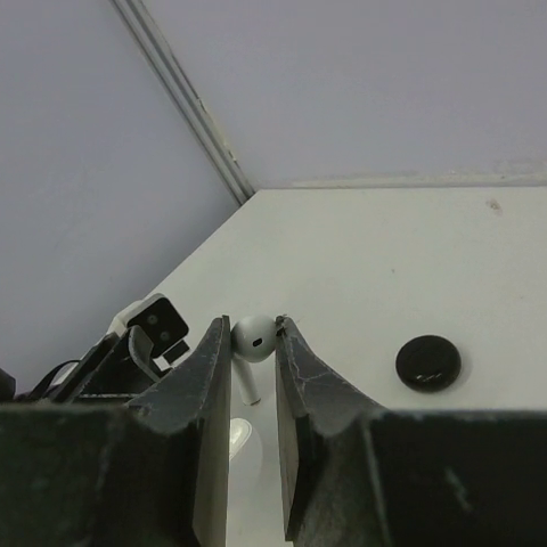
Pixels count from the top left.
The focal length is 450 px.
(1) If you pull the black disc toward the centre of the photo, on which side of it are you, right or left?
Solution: left
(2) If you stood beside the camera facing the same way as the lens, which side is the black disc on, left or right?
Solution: right
